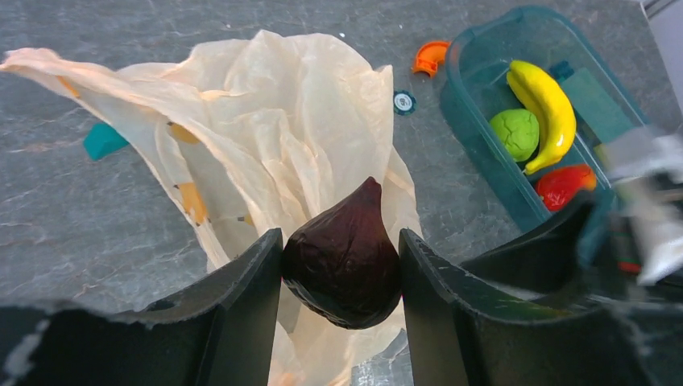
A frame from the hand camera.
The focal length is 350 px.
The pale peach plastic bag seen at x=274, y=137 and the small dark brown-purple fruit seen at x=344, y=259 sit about 232 millimetres from each other.
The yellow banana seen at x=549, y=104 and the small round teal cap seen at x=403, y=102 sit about 200 millimetres from each other.
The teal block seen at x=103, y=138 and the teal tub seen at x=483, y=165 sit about 471 millimetres from each other.
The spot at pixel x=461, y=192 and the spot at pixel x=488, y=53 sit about 234 millimetres from each other.
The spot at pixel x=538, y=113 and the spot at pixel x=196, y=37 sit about 489 millimetres from each other.
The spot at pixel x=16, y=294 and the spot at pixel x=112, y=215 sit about 107 millimetres from each other.
